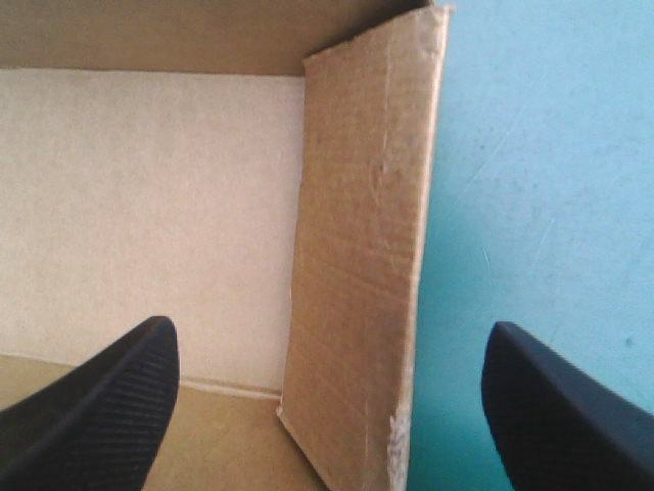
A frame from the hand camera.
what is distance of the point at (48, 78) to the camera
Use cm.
Approximately 29.0 cm
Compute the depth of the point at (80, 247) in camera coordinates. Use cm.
Approximately 29.3 cm
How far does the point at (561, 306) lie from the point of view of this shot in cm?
Approximately 24.8 cm
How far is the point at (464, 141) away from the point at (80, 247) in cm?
Approximately 22.1 cm
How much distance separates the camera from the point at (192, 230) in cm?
Approximately 28.0 cm
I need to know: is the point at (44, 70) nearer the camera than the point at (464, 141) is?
No
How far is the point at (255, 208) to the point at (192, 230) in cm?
Approximately 3.9 cm
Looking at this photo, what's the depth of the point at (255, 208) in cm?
Approximately 27.2 cm
